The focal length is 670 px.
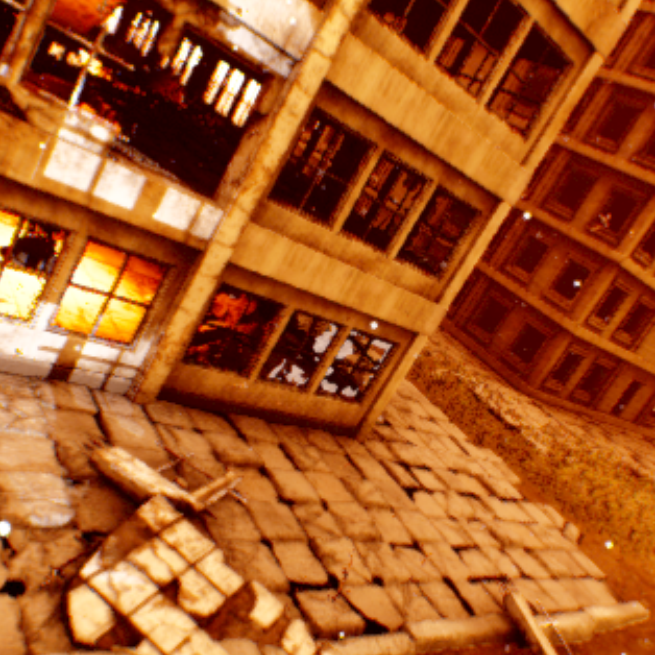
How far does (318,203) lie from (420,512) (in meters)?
8.09

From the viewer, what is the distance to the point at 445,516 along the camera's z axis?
12787mm

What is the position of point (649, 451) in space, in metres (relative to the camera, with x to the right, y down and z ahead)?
(15.10, 5.83, 29.86)

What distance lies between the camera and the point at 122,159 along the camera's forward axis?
9.95 metres

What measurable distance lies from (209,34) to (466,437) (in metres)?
12.6

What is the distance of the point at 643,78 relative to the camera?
26.4 metres

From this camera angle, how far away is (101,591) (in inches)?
262

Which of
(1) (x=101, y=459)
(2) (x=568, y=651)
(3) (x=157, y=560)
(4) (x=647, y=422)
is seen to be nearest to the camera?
(3) (x=157, y=560)

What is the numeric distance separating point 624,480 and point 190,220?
51.6 feet

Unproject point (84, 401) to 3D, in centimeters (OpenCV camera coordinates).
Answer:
(-350, 111, 998)

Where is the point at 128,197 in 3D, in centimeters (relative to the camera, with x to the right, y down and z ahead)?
(-261, -171, 919)

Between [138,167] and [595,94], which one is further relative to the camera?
[595,94]

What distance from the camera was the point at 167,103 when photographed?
75.1 feet

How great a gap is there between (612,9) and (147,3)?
76.5 ft

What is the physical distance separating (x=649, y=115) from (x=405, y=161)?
1936 cm

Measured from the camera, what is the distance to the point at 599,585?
13.6 metres

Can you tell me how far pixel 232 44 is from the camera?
8992mm

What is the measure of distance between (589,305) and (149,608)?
22.8m

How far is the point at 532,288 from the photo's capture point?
2781cm

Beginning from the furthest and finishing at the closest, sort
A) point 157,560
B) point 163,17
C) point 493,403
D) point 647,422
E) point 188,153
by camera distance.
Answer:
1. point 647,422
2. point 163,17
3. point 493,403
4. point 188,153
5. point 157,560

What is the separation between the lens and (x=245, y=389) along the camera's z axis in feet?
39.2

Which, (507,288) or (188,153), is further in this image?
(507,288)

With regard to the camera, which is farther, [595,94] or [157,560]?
[595,94]
